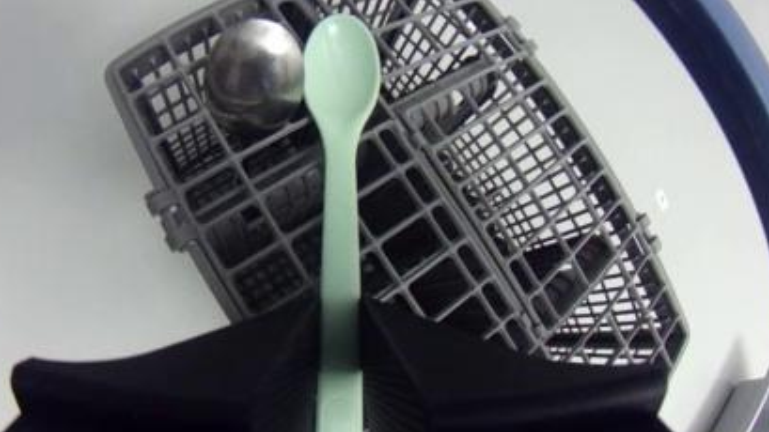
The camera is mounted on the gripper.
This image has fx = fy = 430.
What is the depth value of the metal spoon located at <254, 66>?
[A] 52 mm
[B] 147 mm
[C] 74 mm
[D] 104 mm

[D]

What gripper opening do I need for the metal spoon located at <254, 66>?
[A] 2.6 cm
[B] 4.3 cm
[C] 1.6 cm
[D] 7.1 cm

[A]

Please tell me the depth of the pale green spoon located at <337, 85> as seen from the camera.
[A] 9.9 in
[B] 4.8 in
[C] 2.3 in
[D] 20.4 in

[B]

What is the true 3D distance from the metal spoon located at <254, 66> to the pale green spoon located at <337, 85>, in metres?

0.027 m.

